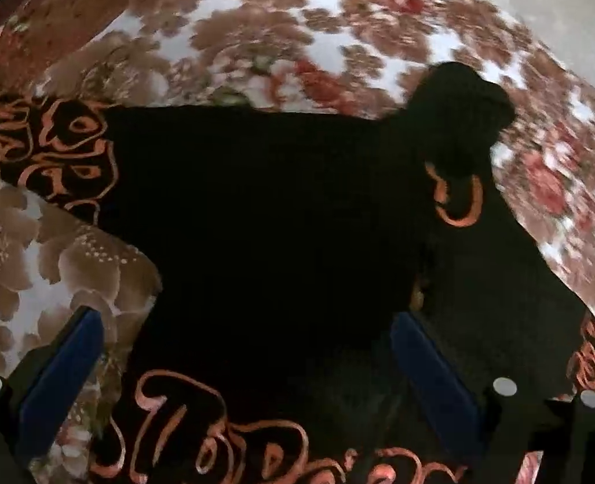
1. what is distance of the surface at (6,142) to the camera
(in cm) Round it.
36
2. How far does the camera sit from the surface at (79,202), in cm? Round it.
39
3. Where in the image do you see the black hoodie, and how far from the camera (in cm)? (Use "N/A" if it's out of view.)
(277,232), 44cm
